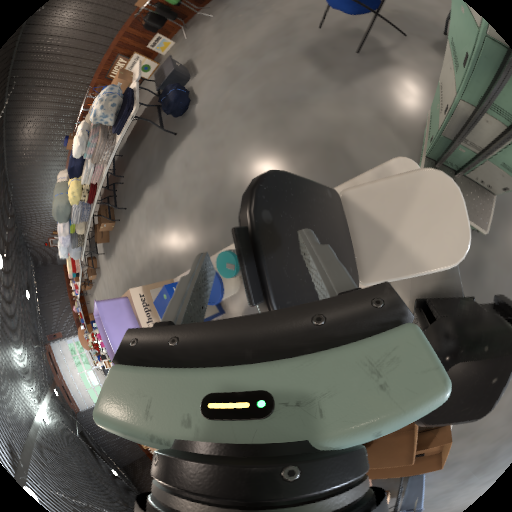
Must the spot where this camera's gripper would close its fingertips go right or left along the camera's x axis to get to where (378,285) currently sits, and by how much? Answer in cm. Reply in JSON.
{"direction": "right", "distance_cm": 4.5}

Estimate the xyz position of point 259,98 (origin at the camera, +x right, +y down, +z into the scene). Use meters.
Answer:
(0.033, -1.477, 1.452)

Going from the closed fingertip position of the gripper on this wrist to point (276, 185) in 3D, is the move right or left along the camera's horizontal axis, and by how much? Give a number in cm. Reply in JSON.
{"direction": "right", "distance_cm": 2.0}

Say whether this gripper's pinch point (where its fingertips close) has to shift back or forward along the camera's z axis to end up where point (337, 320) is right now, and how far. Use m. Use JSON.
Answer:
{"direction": "back", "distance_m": 0.098}

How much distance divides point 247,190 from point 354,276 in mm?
229

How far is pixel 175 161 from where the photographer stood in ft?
7.21

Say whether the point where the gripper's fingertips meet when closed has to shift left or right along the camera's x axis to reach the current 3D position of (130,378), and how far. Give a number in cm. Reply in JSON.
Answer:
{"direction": "left", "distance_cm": 4.2}

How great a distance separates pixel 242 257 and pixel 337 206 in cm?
21.8

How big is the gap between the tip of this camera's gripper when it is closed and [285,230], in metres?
0.04

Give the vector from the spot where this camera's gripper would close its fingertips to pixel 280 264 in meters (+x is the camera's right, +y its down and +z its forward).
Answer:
(0.021, 0.010, 0.007)

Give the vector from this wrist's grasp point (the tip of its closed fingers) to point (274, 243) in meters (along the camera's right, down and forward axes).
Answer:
(0.016, -0.007, 0.006)

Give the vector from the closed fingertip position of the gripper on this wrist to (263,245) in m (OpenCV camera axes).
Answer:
(0.007, -0.005, -0.003)

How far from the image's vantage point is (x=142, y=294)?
3.122 ft

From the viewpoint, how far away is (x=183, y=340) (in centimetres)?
6.2

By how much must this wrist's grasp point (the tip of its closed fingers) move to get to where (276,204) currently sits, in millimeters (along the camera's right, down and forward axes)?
(19, -42, 18)

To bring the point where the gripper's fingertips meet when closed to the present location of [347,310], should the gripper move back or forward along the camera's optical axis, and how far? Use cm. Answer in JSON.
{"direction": "back", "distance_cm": 9.6}

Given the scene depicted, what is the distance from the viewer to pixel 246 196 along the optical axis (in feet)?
0.52

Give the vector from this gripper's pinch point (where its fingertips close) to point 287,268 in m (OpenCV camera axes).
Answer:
(0.028, 0.014, 0.013)

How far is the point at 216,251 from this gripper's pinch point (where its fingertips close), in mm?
1827

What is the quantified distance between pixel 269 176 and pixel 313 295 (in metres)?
0.12
